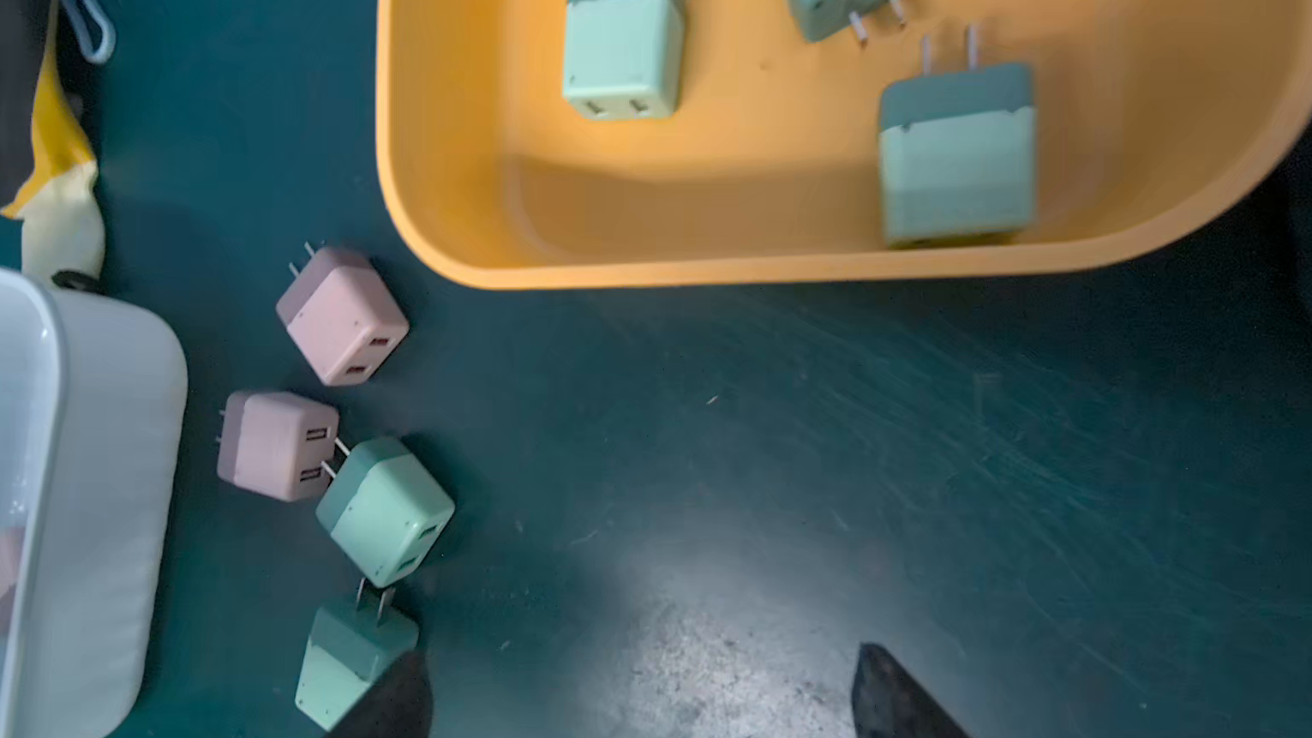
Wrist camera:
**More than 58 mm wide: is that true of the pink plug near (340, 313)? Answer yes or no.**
no

